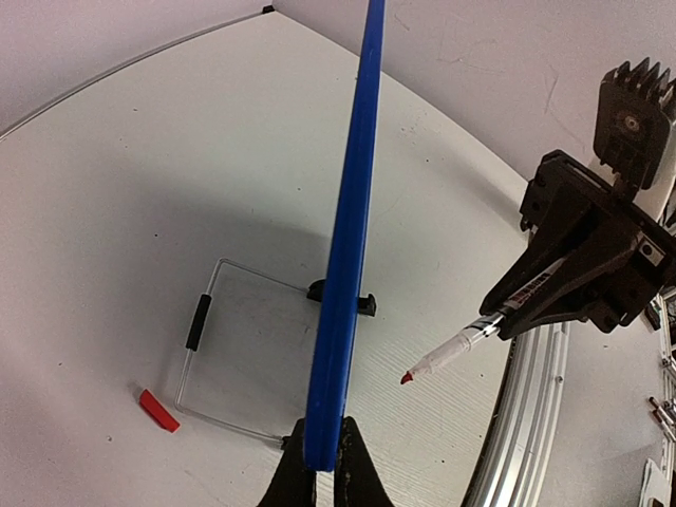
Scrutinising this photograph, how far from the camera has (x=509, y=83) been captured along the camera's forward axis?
0.61 m

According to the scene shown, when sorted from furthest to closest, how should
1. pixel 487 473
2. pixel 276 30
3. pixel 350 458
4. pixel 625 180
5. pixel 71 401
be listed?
pixel 276 30 > pixel 487 473 > pixel 71 401 > pixel 625 180 > pixel 350 458

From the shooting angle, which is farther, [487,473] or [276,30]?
[276,30]

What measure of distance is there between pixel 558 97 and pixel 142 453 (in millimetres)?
843

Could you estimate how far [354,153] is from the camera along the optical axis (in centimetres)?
7.2

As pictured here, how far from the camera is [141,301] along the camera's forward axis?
0.31m

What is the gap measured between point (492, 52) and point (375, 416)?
2.198 feet

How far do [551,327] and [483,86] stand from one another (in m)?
0.49

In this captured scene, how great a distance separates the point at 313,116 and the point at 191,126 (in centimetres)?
19.0

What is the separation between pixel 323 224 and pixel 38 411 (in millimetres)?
365

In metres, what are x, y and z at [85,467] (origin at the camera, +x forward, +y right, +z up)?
(0.212, -0.203, -0.183)

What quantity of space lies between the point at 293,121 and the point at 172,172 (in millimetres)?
202

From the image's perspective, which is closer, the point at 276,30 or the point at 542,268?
the point at 542,268

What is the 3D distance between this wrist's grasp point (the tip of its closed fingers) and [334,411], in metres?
0.04

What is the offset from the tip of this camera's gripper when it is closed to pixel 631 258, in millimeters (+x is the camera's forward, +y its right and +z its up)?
(53, 163, 46)

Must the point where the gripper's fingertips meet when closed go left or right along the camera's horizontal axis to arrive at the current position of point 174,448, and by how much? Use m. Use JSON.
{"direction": "left", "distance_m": 0.130}

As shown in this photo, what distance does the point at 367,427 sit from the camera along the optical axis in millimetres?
320

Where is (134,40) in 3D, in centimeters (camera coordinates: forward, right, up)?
(47.3, -32.5, 34.5)

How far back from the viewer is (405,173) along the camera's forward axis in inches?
21.15

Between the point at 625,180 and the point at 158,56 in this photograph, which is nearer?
the point at 625,180

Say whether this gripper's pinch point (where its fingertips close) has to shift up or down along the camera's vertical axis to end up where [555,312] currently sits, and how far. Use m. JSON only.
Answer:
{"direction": "up", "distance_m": 0.019}

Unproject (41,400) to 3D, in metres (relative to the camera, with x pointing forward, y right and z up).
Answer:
(0.223, -0.250, -0.134)

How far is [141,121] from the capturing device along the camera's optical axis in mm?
414

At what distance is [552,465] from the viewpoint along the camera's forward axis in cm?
35.5

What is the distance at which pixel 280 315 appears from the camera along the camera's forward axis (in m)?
0.35

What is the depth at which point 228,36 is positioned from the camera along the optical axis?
58.7cm

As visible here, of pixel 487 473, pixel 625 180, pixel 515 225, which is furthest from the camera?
pixel 515 225
